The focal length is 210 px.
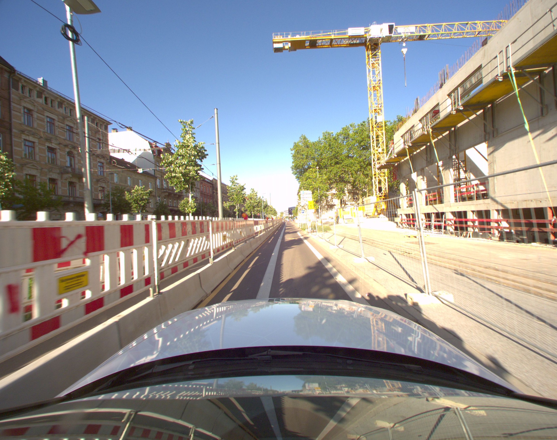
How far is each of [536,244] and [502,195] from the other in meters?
5.06

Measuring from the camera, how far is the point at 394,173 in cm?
2615

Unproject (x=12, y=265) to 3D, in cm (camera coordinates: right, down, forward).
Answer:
(-184, 31, 142)

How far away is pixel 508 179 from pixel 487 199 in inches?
66.3

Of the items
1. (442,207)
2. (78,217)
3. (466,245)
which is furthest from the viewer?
(78,217)

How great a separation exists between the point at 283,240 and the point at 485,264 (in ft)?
37.7

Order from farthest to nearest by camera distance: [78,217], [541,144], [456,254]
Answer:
[78,217] → [541,144] → [456,254]

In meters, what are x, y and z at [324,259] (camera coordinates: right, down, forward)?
(1.61, 1.55, 8.03)

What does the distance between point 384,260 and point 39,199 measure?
29.3 m

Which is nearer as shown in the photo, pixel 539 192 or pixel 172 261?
pixel 172 261

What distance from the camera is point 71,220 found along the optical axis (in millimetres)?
28727

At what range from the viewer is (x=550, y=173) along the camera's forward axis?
31.0 ft

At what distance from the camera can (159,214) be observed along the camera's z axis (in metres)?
39.9

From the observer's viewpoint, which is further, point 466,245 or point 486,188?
point 486,188

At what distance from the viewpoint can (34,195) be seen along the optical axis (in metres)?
19.6

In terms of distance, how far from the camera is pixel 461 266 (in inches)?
218

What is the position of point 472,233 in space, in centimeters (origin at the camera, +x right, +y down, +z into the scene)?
(1175, 91, 1289)

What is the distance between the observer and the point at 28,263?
1509 millimetres

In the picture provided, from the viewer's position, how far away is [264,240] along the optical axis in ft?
51.2

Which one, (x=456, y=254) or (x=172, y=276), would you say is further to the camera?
(x=456, y=254)

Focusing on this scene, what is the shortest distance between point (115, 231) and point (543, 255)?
1009 cm

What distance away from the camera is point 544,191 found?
30.6ft

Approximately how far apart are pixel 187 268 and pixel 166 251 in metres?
0.73
